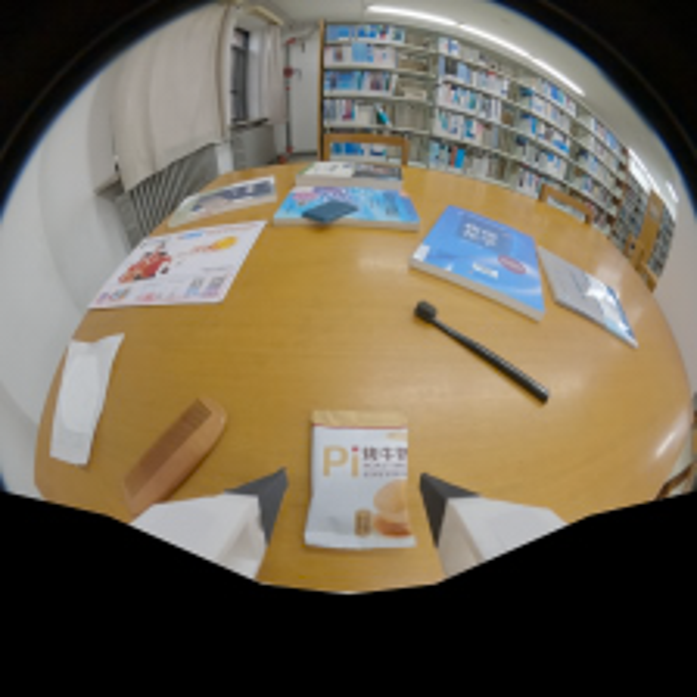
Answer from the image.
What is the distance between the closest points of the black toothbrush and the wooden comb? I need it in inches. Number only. 8
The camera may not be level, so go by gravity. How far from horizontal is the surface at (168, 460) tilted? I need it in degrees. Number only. 2
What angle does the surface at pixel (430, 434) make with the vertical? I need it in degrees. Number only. 90
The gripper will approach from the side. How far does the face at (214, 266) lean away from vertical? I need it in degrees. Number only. 90
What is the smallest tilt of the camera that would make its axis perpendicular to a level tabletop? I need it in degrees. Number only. 38
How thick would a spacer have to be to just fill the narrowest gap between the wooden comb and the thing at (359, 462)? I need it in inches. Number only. 3
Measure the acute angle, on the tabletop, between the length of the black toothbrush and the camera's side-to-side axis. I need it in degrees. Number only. 42
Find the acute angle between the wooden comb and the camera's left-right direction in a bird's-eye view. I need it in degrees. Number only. 52
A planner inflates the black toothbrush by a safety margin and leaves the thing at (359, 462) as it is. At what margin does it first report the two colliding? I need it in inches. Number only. 4
